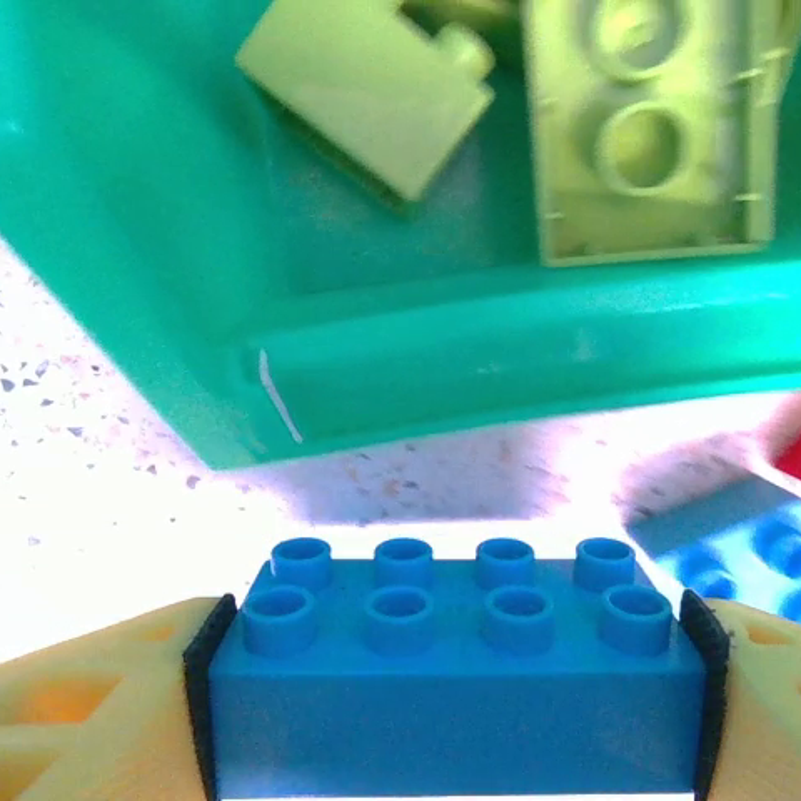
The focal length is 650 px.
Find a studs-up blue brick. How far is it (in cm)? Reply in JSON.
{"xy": [403, 671], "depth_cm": 7.8}
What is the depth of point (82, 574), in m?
0.133
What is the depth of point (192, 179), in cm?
8.0
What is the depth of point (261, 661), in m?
0.080
